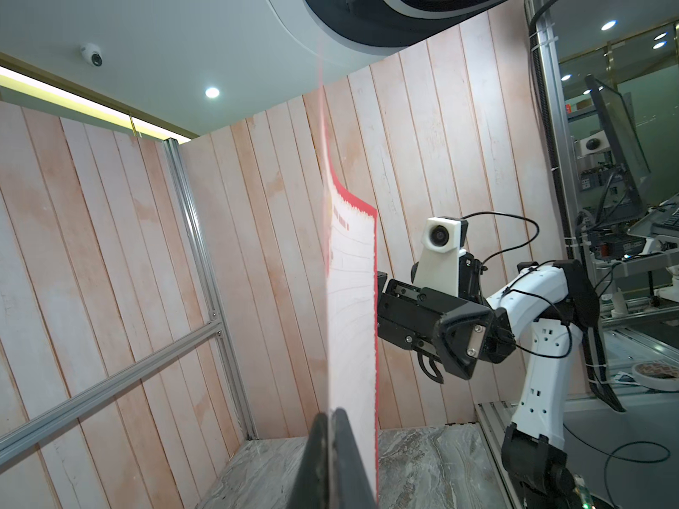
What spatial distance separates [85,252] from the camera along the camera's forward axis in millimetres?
596

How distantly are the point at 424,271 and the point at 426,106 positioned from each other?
55.9cm

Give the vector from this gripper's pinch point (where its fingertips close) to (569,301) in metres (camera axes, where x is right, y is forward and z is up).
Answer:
(0.406, 0.417, -0.026)

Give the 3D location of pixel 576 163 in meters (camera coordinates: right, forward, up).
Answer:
(0.515, 0.640, 0.183)

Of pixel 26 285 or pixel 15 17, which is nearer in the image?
pixel 26 285

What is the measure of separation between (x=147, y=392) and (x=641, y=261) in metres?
1.168

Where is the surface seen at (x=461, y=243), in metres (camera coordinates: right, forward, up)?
(0.133, 0.317, 0.010)

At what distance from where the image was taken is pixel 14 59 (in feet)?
5.447

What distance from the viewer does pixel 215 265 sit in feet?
2.954

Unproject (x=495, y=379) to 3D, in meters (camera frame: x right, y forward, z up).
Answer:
(0.415, 0.769, -0.315)

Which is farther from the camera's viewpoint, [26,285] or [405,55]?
[405,55]

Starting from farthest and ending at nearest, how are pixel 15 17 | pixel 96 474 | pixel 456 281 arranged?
1. pixel 15 17
2. pixel 96 474
3. pixel 456 281

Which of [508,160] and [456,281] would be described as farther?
[508,160]

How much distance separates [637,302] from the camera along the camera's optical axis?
101.7 cm

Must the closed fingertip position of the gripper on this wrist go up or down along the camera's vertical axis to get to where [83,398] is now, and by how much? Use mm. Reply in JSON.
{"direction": "down", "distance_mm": 203}

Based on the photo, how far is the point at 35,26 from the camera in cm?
150.5

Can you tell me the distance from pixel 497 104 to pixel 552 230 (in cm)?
30.9

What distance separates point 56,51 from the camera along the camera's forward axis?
167.9cm

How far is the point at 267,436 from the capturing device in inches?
36.01

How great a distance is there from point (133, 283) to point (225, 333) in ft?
1.022

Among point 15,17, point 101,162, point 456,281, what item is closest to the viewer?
point 456,281

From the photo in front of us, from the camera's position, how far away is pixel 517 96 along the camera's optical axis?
0.681 m

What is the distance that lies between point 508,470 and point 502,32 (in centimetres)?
84.2

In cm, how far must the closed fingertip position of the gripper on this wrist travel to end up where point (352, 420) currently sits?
1.1

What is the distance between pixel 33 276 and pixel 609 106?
1069 millimetres

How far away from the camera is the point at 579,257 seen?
0.653 m

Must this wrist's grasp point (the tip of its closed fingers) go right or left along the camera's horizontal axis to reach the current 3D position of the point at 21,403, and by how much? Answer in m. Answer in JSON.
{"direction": "left", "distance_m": 0.527}
